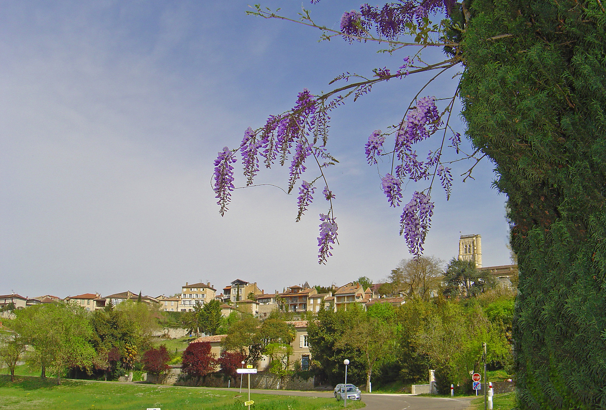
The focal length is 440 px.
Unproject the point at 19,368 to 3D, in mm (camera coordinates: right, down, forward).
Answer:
(-45872, 26525, 71125)

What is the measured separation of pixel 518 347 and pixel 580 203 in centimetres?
106

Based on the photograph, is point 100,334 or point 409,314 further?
point 100,334

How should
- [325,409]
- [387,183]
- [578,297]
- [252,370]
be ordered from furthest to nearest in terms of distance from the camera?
[325,409]
[252,370]
[387,183]
[578,297]

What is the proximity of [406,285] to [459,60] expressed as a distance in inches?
2173

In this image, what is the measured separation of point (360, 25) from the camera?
3.31 meters

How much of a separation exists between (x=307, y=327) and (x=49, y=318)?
107ft

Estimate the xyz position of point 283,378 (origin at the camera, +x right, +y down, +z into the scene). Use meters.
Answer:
(-2.22, 19.38, 48.91)

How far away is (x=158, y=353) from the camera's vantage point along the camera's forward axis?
55.9 meters

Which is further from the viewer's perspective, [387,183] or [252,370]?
[252,370]

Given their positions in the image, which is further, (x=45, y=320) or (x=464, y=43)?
(x=45, y=320)

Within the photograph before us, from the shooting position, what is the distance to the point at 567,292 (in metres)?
2.43

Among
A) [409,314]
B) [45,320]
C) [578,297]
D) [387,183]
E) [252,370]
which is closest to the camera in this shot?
[578,297]

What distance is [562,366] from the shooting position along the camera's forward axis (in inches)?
99.9

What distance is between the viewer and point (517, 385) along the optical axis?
2896 millimetres

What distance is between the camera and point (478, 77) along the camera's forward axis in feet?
9.56

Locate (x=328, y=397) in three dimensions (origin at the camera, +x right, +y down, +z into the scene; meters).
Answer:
(2.04, 15.37, 34.97)

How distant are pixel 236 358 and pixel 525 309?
49970 mm

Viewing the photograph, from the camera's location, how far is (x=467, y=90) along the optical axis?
3.01m

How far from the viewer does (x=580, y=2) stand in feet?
8.47

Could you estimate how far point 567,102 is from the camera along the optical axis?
2.64 m

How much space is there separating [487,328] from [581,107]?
111 feet

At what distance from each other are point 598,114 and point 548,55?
47cm
